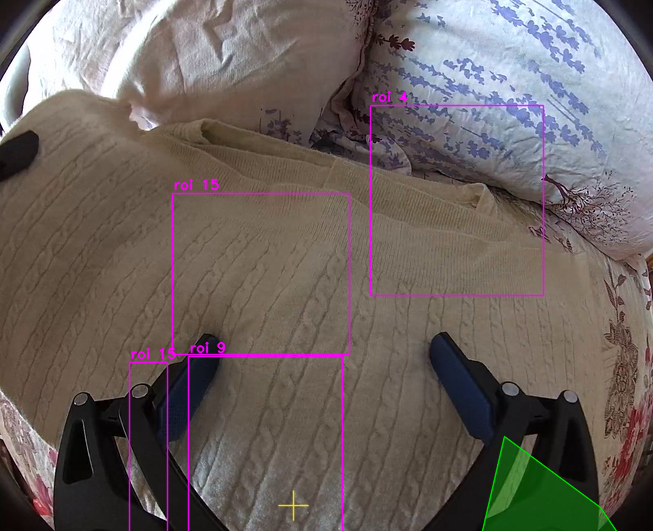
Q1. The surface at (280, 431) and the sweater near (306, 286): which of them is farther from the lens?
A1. The sweater near (306, 286)

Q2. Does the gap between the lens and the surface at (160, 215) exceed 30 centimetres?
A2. No

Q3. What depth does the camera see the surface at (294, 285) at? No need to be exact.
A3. 11 centimetres

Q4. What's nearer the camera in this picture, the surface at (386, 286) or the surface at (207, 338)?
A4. The surface at (207, 338)

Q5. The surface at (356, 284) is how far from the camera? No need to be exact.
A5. 12 centimetres

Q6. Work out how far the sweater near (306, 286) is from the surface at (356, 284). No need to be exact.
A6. 2 centimetres

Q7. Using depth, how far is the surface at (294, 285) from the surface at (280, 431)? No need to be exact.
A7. 6 centimetres

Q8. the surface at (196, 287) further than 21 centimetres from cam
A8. No

